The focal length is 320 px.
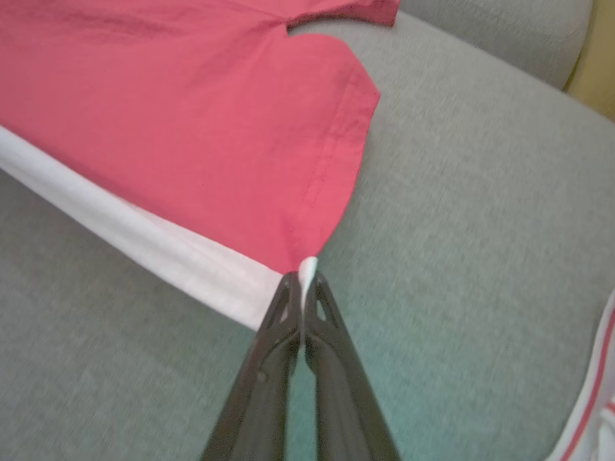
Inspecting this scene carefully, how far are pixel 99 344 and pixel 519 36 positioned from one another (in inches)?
19.73

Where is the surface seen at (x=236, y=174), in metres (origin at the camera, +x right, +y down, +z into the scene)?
(-0.035, -0.027, 0.156)

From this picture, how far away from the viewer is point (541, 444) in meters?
0.135

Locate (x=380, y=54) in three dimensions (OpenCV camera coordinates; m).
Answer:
(0.054, -0.132, 0.247)

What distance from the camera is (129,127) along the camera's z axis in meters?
0.163

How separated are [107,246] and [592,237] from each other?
0.277 m

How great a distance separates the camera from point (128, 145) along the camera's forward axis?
0.518 ft

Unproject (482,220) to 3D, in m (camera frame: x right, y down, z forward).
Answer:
(0.101, -0.006, 0.185)

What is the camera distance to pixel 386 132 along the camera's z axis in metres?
0.206

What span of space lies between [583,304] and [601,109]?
0.311 meters

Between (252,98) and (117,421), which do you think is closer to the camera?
(117,421)

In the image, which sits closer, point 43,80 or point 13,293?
point 13,293

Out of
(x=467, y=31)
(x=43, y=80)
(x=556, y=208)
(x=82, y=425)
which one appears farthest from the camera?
(x=467, y=31)

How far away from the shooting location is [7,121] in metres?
0.155

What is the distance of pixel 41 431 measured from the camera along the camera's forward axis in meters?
0.115

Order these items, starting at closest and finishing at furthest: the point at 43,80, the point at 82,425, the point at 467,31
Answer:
1. the point at 82,425
2. the point at 43,80
3. the point at 467,31

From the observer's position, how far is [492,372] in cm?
14.7

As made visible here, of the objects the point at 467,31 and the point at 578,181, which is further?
the point at 467,31

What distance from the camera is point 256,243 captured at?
139 millimetres

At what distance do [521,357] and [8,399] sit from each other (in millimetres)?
233

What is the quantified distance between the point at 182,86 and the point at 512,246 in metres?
0.205

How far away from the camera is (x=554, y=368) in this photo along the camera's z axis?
152 mm

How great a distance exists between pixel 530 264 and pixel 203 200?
17.9 cm
